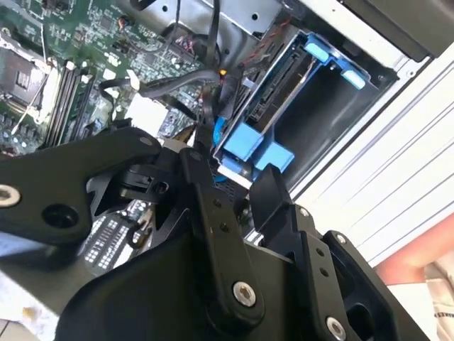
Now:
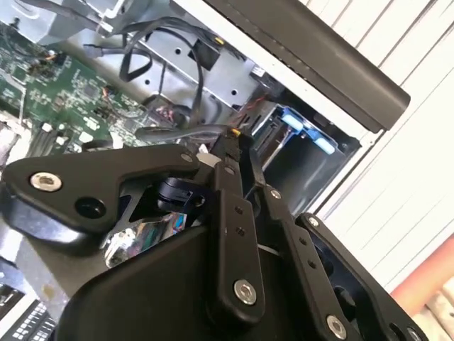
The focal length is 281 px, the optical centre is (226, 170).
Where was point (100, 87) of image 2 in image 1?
[116, 17]
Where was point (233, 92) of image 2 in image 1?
[254, 17]
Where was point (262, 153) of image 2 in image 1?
[282, 90]
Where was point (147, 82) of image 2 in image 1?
[164, 8]
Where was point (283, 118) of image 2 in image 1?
[306, 47]
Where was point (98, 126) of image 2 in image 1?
[119, 62]
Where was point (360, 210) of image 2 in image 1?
[399, 148]
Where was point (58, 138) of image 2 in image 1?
[83, 77]
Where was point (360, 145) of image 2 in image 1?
[398, 78]
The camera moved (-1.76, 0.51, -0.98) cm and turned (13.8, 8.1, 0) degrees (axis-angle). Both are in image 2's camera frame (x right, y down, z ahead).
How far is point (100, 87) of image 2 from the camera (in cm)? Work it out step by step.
Match in image 1: (116, 17)
Lens distortion: small
Without the rotation = (116, 17) rotated by (-13.8, -8.1, 0) degrees = (81, 89)
Disparity in x = 81 - 100 = -19 px
Pixels from centre = 81 - 226 = -145 px
Depth = (focal length * move right - pixels from centre * move ahead) / disparity = (281 * (-1.76) - (-145) * (-0.98)) / (-19) = (-494.56 - 142.1) / (-19) = -636.66 / (-19) = 33.5 cm
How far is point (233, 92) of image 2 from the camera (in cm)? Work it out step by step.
Match in image 1: (254, 17)
Lens distortion: small
Without the rotation = (254, 17) rotated by (-13.8, -8.1, 0) degrees = (213, 96)
Disparity in x = 213 - 233 = -20 px
Pixels from centre = 213 - 226 = -13 px
Depth = (focal length * move right - pixels from centre * move ahead) / disparity = (281 * (-1.76) - (-13) * (-0.98)) / (-20) = (-494.56 - 12.74) / (-20) = -507.3 / (-20) = 25.4 cm
